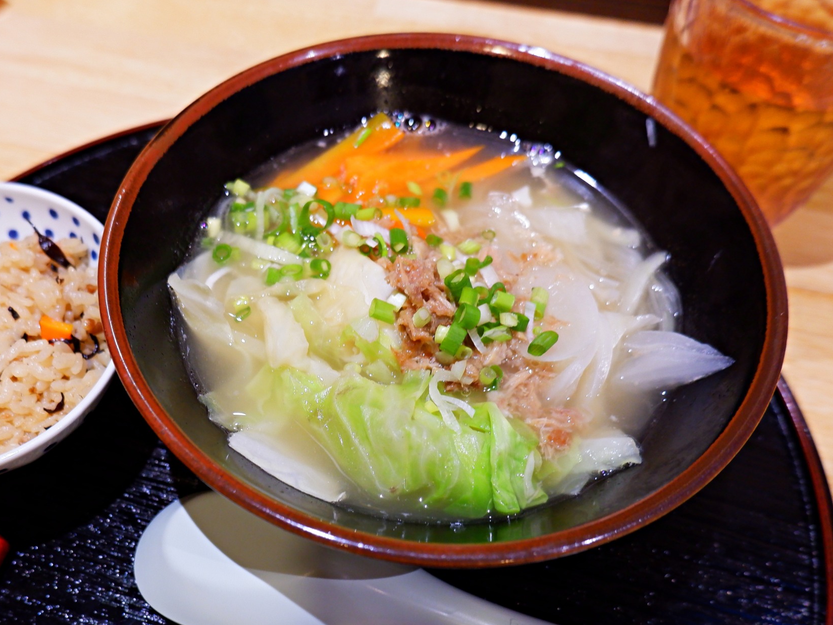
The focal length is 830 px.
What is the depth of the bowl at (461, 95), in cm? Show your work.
Edge pixels: (99, 301), (785, 301)
Actual size: about 20.7 cm
Apparent size = 785 - 99 = 686 px
Depth = focal length * actual size / apparent size = 830 * 20.7 / 686 = 25.0 cm
